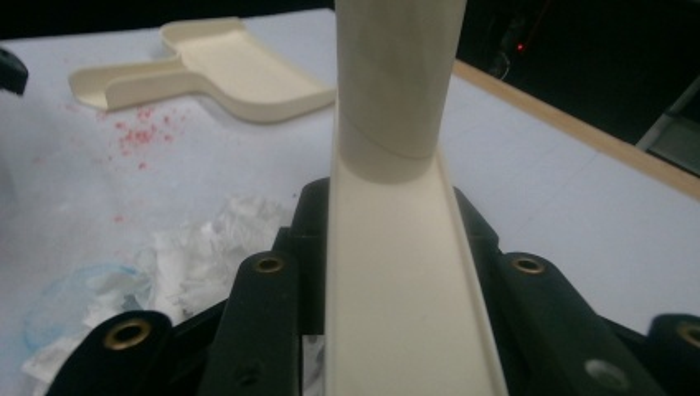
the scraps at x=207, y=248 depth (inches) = 7
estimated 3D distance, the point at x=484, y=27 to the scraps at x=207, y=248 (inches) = 64
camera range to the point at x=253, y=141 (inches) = 10
